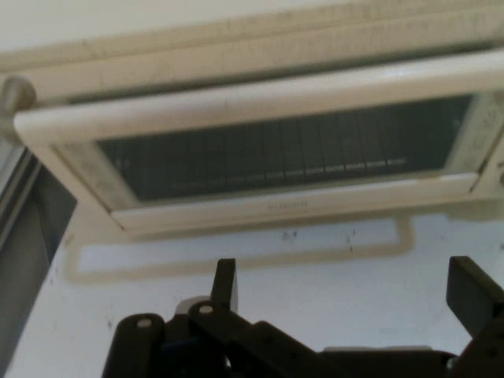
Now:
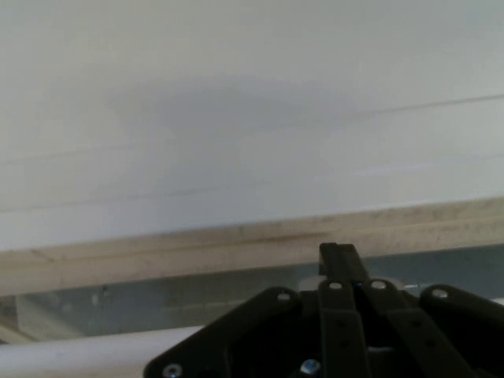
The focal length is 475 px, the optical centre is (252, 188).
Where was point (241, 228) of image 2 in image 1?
[223, 26]
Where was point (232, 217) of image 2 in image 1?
[217, 17]
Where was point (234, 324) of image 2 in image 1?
on the gripper
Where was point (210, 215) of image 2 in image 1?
[201, 16]
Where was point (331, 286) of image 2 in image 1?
on the gripper
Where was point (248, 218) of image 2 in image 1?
[228, 17]
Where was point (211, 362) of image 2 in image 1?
on the gripper
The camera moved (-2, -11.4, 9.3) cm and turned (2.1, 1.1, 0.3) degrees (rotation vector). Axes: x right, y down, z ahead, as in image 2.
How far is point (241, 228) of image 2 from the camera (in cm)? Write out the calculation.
Match in image 1: (223, 26)
Lens distortion: small
Corrected for the turn = (223, 26) rotated by (-2.1, -1.1, -0.3) degrees = (213, 45)
Shift in y = 45 − 228 = -183 px
Pixels from centre = 45 − 188 = -143 px
Depth = (focal length × move down − pixels from centre × move ahead) ÷ shift = (475 × (-11.4) − (-143) × 9.3) ÷ (-183) = (-5415 − (-1329.9)) ÷ (-183) = -4085.1 ÷ (-183) = 22.3 cm
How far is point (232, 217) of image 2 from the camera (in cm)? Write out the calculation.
Match in image 1: (217, 17)
Lens distortion: small
Corrected for the turn = (217, 17) rotated by (-2.1, -1.1, -0.3) degrees = (207, 36)
Shift in y = 36 − 217 = -181 px
Pixels from centre = 36 − 188 = -152 px
Depth = (focal length × move down − pixels from centre × move ahead) ÷ shift = (475 × (-11.4) − (-152) × 9.3) ÷ (-181) = (-5415 − (-1413.6)) ÷ (-181) = -4001.4 ÷ (-181) = 22.1 cm
